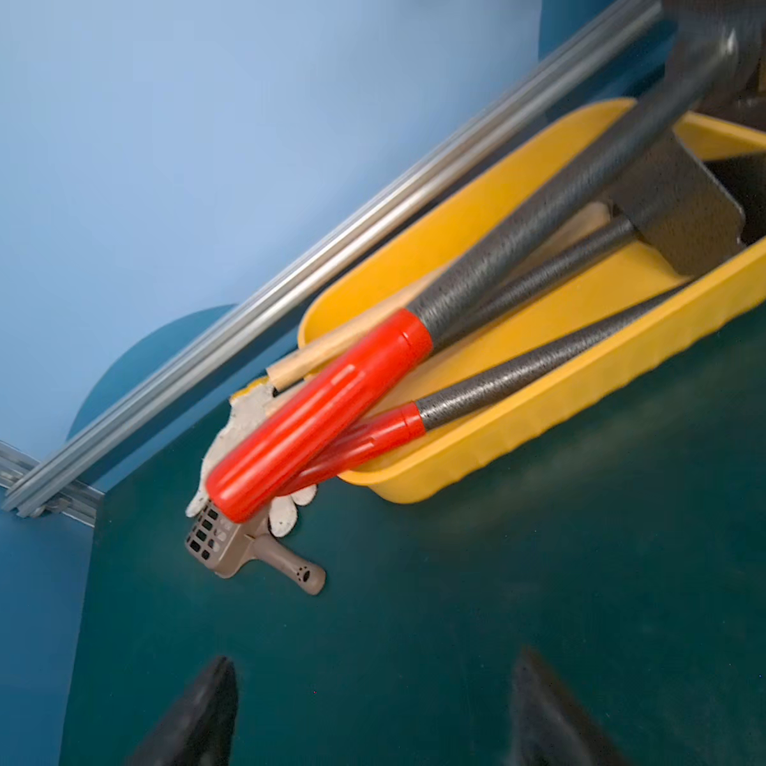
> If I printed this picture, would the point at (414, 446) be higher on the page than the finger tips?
Yes.
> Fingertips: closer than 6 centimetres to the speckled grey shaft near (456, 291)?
No
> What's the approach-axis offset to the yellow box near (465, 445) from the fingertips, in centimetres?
Close to 18.4 centimetres.
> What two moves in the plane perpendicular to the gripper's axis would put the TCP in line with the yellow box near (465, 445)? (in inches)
The sideways and vertical offset from the gripper's axis to the yellow box near (465, 445) is 2.5 inches right and 2.2 inches down.
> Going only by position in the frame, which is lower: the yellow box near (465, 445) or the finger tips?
In the frame, the finger tips appear lower than the yellow box near (465, 445).
